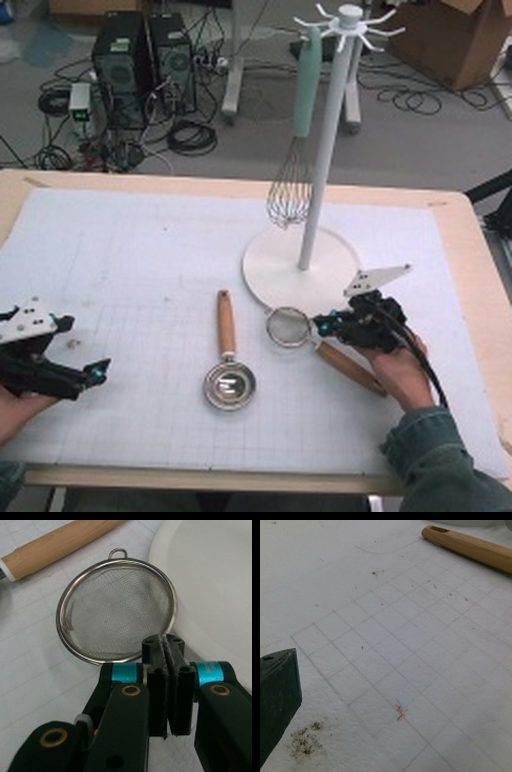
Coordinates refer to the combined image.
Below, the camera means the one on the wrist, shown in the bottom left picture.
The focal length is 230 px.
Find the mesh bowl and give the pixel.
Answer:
(117, 619)

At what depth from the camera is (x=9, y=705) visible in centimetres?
13.6

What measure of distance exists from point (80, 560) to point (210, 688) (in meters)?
0.157

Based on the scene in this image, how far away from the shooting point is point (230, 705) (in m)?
0.062

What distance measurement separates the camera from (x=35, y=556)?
6.78 inches

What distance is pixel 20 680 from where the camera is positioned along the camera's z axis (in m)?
0.143

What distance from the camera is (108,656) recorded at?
0.461 feet

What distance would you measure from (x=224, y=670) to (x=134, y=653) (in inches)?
2.10

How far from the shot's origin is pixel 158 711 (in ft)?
0.257

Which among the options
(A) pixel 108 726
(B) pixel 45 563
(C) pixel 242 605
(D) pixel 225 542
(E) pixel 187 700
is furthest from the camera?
(B) pixel 45 563

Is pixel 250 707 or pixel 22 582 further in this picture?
pixel 22 582

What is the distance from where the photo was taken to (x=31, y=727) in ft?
0.417

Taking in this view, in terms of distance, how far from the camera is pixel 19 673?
14.5 cm

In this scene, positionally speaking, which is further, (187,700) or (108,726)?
(187,700)

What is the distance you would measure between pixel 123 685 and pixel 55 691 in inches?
2.95

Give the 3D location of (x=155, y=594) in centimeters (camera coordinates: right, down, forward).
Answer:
(2.0, -3.5, 15.1)

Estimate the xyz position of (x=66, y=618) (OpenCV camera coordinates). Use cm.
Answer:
(-4.0, -1.9, 15.8)

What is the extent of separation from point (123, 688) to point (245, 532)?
15.5cm
